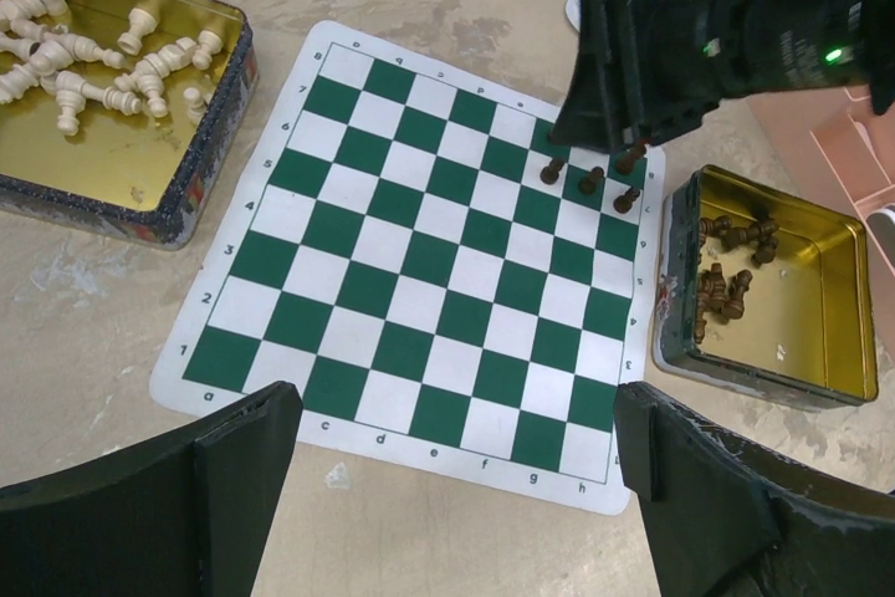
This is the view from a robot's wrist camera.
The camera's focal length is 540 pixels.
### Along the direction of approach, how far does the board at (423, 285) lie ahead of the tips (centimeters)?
19.7 centimeters in the pointing direction.

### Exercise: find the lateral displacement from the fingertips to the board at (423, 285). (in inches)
About 1.7 inches left, I think.

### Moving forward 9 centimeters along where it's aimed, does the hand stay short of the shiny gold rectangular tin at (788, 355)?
Yes.

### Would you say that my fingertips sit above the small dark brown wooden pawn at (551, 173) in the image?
No.

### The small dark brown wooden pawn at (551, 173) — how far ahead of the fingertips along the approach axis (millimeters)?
Approximately 301 millimeters.

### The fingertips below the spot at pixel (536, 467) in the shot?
No.

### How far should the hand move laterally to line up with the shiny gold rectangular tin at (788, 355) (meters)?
0.269 meters right.

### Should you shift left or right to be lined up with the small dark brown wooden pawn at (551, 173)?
Confirmed: right.

